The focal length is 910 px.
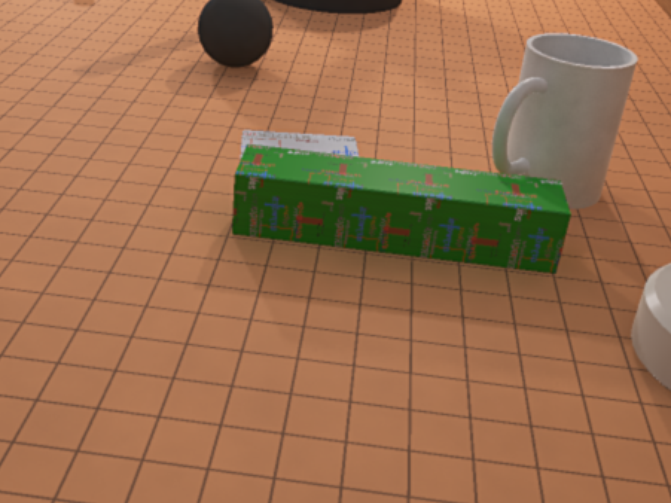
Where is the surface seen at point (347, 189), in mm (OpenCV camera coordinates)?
(7, -36, 531)

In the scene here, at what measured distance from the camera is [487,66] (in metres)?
0.881

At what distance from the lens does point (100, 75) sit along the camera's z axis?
76.7 centimetres

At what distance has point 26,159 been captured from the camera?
61.4 centimetres

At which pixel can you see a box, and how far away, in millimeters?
(400,209), 534 millimeters

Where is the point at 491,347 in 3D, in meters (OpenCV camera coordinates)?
(0.081, 0.050, 0.476)

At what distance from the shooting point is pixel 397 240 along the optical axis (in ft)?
1.786

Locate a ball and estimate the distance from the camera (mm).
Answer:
(235, 29), 769 mm

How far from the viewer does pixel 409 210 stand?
53.4 centimetres

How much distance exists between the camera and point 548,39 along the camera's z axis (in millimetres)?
632

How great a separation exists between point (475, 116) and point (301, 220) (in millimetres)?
274

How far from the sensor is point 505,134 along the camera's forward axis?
1.918 ft

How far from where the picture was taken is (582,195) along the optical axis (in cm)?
62.3

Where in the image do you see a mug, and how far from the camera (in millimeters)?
(564, 113), 593 millimeters
